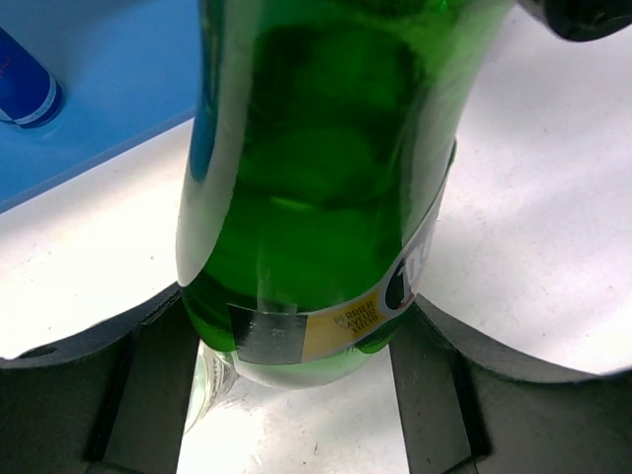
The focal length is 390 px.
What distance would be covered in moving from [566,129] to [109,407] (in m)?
0.353

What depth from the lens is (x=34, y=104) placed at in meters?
0.269

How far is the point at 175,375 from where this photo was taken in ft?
0.368

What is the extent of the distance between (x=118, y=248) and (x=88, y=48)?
0.537 feet

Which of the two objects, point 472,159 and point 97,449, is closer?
point 97,449

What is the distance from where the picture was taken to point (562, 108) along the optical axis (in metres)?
0.307

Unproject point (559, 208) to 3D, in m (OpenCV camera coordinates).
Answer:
(0.187, -0.023, 0.292)

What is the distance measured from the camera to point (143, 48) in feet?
1.002

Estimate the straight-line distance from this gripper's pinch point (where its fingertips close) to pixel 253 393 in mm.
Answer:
152

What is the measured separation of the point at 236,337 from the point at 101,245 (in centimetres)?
24.0

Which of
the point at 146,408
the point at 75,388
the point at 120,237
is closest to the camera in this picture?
the point at 75,388

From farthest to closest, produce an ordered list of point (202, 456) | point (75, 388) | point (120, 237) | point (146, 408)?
point (120, 237), point (202, 456), point (146, 408), point (75, 388)

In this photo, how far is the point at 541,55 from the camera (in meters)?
0.316

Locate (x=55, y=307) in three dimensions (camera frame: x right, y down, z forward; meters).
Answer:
(-0.188, 0.049, 0.277)

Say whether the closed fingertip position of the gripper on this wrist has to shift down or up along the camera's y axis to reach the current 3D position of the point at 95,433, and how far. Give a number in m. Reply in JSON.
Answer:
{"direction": "down", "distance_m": 0.019}

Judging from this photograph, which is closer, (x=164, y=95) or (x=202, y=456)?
(x=202, y=456)

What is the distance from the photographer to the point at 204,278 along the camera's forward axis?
8.8cm

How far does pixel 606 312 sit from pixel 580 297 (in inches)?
0.83

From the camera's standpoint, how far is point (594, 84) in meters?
0.311

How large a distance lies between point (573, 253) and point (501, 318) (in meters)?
0.075

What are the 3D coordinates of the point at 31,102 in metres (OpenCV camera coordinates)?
(-0.197, -0.095, 0.266)

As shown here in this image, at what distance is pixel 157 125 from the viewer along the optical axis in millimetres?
294

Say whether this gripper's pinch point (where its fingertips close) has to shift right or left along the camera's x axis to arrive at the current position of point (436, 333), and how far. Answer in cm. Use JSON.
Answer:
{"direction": "right", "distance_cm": 3.5}

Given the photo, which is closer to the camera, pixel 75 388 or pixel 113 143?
pixel 75 388

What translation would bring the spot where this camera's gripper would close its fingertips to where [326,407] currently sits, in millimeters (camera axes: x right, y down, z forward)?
(14, 98, 117)

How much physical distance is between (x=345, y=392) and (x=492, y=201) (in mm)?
179

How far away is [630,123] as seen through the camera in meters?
0.304
